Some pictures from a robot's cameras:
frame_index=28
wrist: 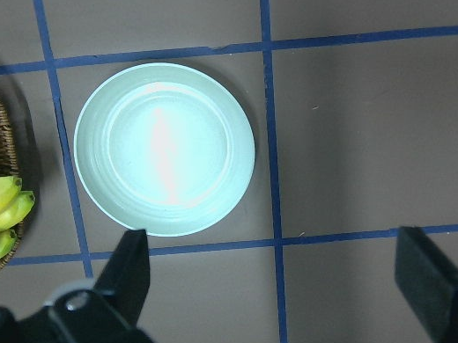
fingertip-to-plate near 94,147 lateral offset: 18.3 centimeters to the left
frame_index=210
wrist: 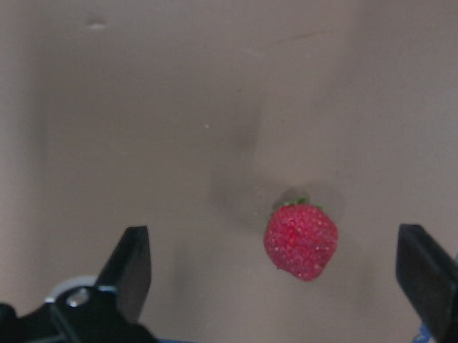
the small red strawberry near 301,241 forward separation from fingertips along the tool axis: 0.8 centimeters
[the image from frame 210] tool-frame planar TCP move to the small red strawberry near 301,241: 1.3 centimeters to the right and 0.6 centimeters down
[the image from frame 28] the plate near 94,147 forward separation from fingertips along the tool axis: 29.6 centimeters
